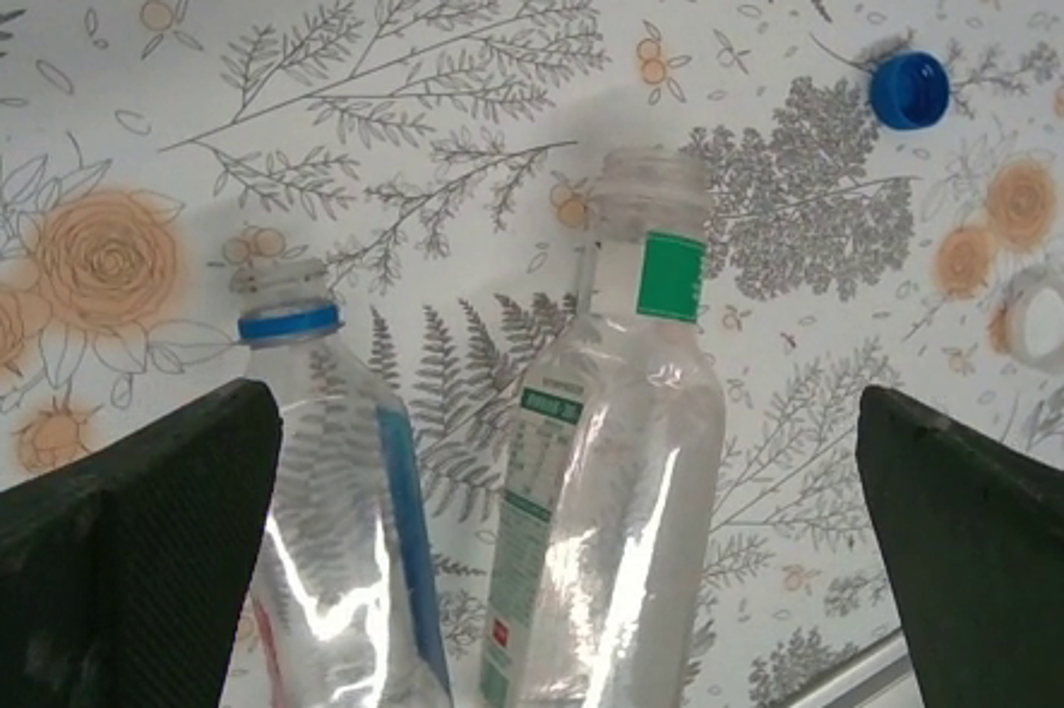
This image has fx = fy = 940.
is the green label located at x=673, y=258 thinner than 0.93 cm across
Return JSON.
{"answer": false}

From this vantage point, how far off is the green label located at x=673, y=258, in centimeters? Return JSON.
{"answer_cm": 30.4}

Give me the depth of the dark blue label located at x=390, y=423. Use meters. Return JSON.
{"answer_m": 0.295}

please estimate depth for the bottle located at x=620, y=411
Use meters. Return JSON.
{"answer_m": 0.293}

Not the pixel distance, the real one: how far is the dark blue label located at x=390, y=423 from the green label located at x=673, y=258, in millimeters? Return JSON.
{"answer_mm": 104}

